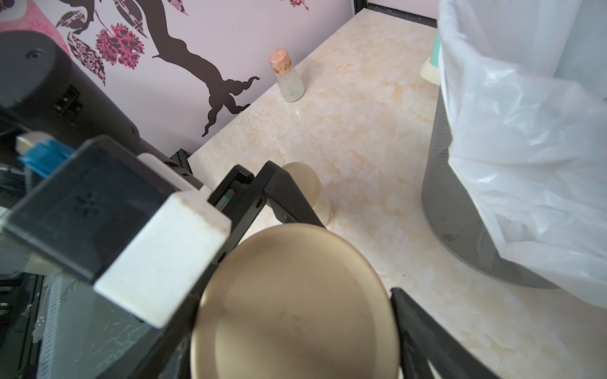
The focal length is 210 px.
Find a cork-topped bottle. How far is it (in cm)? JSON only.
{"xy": [287, 76], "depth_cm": 53.4}
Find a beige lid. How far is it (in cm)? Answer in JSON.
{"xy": [296, 316], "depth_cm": 8.5}
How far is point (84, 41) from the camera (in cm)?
43.8
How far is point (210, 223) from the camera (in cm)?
6.4
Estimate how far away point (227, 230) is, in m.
0.067
